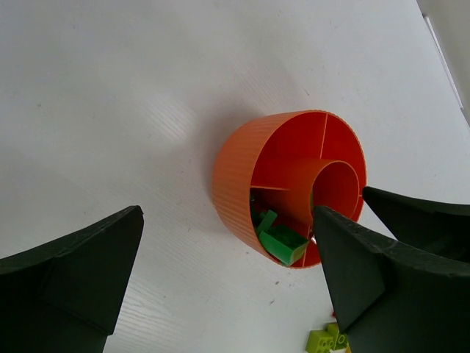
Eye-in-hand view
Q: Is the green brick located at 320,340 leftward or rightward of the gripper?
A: My answer: right.
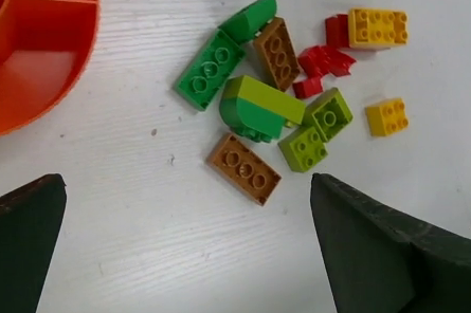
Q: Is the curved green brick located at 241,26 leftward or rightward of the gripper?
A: My answer: right.
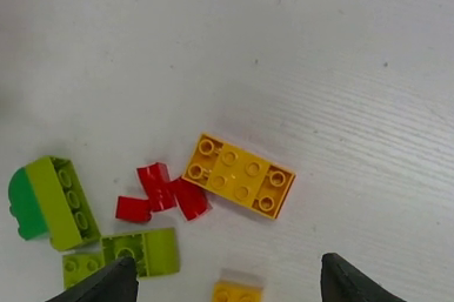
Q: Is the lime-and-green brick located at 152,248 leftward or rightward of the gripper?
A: My answer: left.
